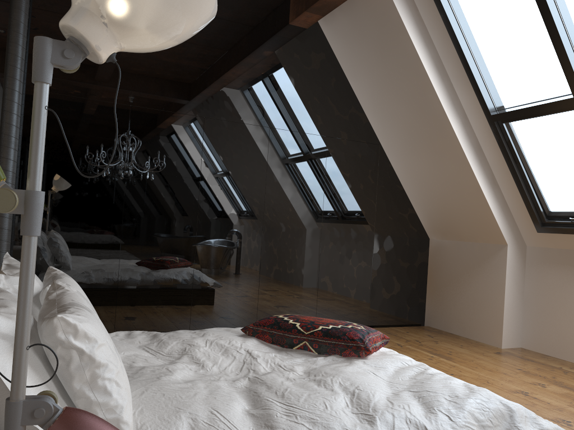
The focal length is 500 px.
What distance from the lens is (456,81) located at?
4425mm

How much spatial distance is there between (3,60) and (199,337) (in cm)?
288

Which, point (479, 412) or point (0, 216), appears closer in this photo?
point (479, 412)

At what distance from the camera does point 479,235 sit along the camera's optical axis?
5049 mm

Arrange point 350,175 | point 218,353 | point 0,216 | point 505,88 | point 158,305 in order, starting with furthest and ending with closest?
point 350,175 → point 158,305 → point 505,88 → point 0,216 → point 218,353

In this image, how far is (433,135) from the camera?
4744 millimetres

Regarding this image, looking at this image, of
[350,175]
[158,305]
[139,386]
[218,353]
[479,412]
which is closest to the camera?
[139,386]

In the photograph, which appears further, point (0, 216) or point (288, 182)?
point (288, 182)

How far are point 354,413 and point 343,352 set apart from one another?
2.39ft

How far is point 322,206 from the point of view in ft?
17.0

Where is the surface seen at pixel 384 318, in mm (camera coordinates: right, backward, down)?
(1086, -5519, 1154)

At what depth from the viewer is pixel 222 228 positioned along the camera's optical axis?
15.4ft

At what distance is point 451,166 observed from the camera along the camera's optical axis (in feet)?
15.7

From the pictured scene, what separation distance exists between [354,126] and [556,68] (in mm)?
2079

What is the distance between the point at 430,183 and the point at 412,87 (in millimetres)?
1099

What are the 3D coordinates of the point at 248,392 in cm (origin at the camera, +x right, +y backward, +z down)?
(-15, -195, 70)

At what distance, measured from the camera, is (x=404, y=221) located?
18.5ft

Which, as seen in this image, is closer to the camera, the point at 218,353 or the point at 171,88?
the point at 218,353

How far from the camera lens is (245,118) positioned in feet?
15.7

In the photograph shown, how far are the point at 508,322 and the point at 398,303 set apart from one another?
118 cm

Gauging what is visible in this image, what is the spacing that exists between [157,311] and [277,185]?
1.65 meters

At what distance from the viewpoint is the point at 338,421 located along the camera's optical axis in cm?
169

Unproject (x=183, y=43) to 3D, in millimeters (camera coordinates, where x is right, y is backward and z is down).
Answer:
(-947, -4527, -1565)
